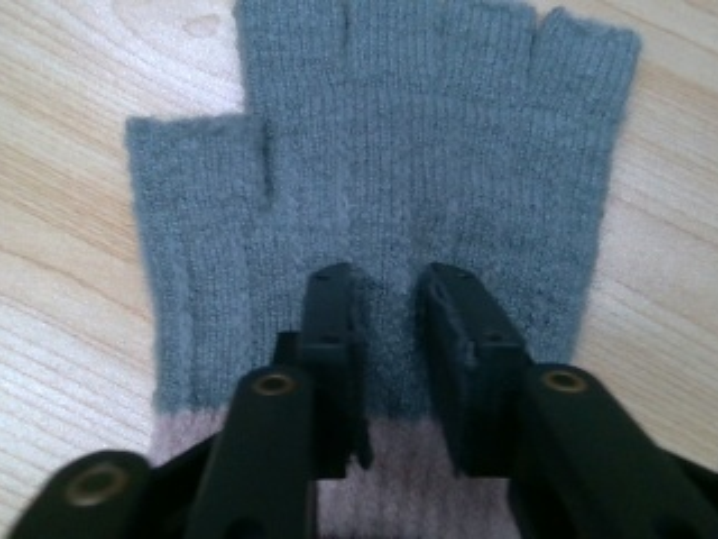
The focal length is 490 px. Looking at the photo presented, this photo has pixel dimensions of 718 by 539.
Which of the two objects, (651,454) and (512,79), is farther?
(512,79)

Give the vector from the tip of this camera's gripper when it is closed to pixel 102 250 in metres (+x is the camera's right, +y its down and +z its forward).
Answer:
(-0.069, -0.011, 0.004)

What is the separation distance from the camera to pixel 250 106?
10.2 cm

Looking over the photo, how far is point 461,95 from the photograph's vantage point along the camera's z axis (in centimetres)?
9.9

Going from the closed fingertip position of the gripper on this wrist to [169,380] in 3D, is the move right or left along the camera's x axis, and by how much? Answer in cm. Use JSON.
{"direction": "left", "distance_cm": 5.1}

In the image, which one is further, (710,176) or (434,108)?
(710,176)

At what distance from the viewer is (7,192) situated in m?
0.118

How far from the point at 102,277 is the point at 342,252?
6.3cm

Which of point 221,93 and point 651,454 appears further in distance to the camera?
point 221,93

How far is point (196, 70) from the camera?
0.400ft

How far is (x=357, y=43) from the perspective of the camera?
0.099 m

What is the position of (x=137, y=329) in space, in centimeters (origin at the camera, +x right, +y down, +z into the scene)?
(-5.3, 1.4, 11.5)

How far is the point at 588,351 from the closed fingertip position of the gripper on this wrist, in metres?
0.049

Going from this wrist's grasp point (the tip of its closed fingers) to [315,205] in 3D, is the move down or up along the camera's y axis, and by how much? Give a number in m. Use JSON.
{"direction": "up", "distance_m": 0.019}

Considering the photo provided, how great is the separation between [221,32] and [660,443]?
0.482 ft

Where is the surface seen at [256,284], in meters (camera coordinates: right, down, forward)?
(-0.020, 0.003, 0.095)

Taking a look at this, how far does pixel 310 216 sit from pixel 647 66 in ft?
0.316

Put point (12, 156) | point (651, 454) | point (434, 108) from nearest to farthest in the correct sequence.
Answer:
point (651, 454)
point (434, 108)
point (12, 156)

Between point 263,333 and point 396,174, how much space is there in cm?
4.0

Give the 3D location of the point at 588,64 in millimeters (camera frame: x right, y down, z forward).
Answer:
(51, -46, 109)

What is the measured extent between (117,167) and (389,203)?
7.1cm

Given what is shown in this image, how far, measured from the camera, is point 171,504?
6.0cm

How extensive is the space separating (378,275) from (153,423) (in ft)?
0.214

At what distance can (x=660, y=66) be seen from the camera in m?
0.124

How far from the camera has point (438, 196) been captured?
9.7cm

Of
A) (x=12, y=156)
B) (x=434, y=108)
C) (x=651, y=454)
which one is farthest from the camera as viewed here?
(x=12, y=156)

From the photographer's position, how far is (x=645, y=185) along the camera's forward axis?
0.121 metres
